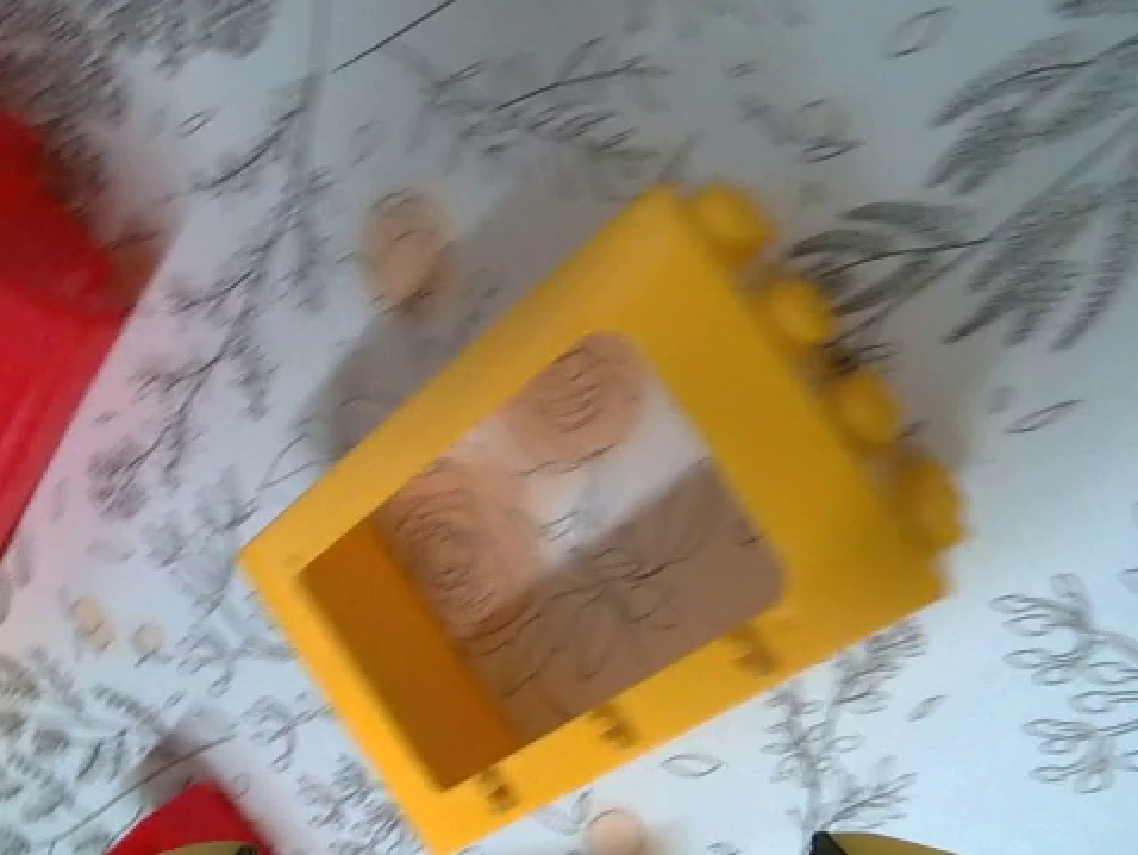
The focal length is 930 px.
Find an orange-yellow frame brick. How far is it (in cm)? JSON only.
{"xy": [858, 513], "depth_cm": 11.7}
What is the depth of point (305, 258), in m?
0.178
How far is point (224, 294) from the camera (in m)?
0.188
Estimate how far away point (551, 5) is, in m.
0.147
